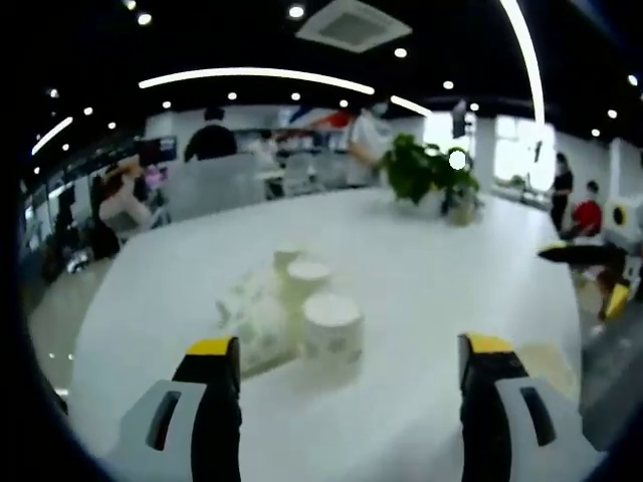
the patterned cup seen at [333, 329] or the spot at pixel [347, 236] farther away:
The spot at pixel [347, 236]
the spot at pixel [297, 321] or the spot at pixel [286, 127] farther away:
The spot at pixel [286, 127]
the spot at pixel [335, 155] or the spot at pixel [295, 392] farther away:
The spot at pixel [335, 155]
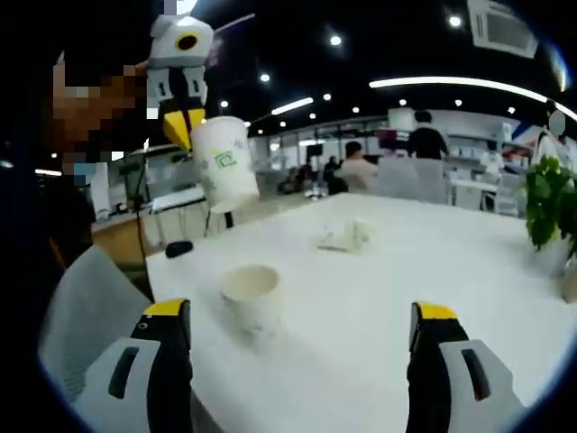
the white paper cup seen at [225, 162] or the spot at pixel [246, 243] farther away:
The spot at pixel [246, 243]
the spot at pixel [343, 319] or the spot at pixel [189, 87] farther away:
The spot at pixel [343, 319]
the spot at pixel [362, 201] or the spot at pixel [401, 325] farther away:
The spot at pixel [362, 201]
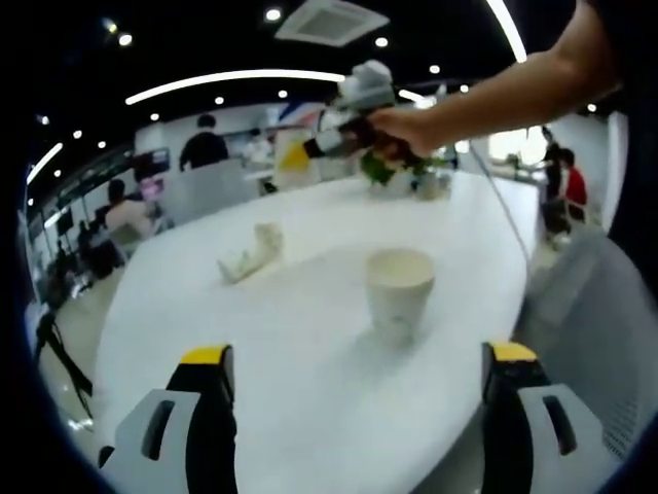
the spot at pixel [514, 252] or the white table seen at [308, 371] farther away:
The spot at pixel [514, 252]
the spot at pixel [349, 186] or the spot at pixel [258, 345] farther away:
The spot at pixel [349, 186]
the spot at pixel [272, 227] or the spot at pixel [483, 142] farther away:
The spot at pixel [483, 142]
